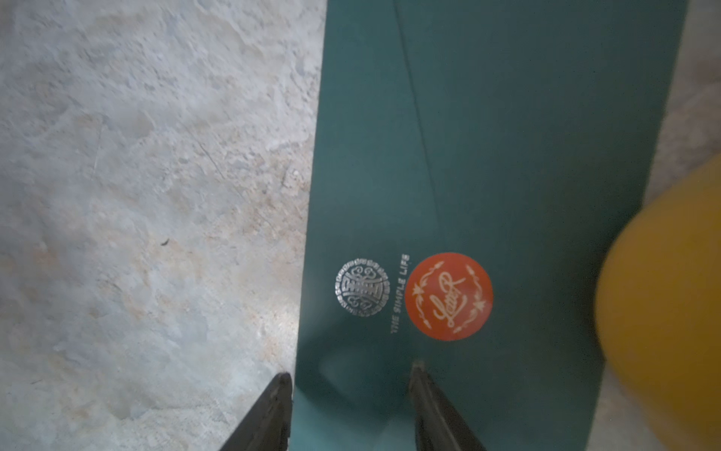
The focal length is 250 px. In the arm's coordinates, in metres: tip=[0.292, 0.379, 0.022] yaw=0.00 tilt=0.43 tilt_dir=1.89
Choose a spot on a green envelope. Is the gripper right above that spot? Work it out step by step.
Green envelope: at (492, 107)
Going straight down, the gripper lands at: (355, 365)
Error right in the image ≈ 0.050 m
Error up in the image ≈ 0.095 m
Image right, in the arm's axes = (cos(yaw), sin(yaw)) = (cos(0.00), sin(0.00)) = (1.000, 0.000)
Image up, in the arm's axes = (-sin(yaw), cos(yaw)) = (0.000, 1.000)
Move = error right · image right + error up · image up = 0.050 · (1.000, 0.000) + 0.095 · (0.000, 1.000) = (0.050, 0.095) m
Target = tip + move = (0.292, 0.379) + (0.050, 0.095) = (0.342, 0.474) m
Length of the move = √(0.050² + 0.095²) = 0.107 m
Lined up (within 0.02 m)? 0.107 ≥ 0.02, so no
